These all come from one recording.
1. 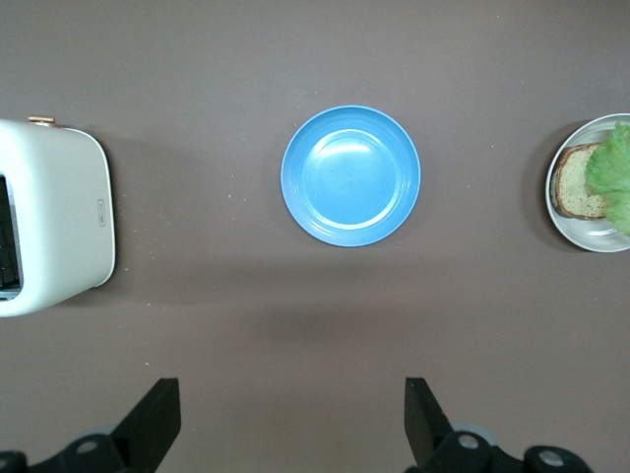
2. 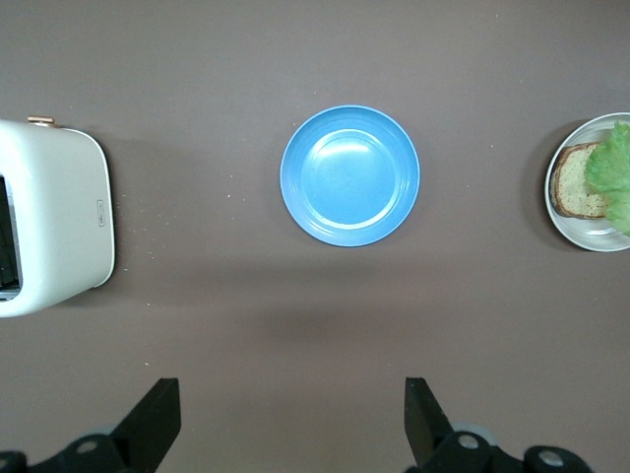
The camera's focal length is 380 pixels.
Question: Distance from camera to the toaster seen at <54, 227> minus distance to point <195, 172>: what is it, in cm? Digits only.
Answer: -12.8

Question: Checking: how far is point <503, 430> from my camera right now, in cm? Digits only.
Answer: 63.7

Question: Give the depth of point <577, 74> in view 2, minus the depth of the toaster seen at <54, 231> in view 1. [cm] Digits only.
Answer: 10.8

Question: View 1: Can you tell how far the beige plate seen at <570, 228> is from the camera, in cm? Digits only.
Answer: 56.9

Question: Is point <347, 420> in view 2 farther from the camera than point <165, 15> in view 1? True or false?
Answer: True.

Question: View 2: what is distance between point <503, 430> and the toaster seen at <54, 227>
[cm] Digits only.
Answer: 73.1

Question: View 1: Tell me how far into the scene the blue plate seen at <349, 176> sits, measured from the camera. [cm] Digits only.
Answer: 56.1

